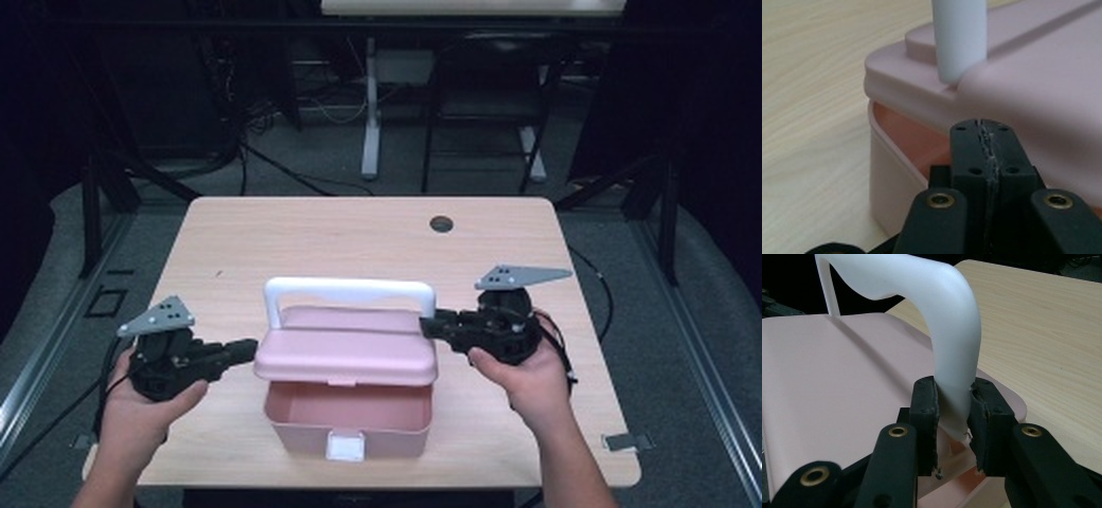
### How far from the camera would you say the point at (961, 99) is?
133 mm.

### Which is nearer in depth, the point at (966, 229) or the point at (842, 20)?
The point at (966, 229).

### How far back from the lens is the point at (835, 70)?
378 mm.

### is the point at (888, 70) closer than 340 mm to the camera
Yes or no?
Yes.

